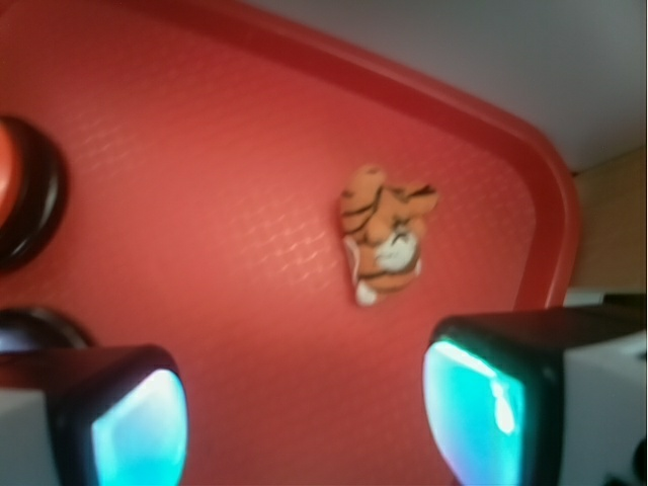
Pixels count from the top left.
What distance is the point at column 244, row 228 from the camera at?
Looks like 179 mm.
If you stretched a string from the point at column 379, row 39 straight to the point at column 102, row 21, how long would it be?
They're about 162 mm apart.
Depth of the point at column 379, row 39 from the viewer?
Approximately 177 mm.
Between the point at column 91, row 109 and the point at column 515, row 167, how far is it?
approx 249 mm
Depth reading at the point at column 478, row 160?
Its depth is about 196 mm.
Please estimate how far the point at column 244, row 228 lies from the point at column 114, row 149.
Approximately 83 mm.
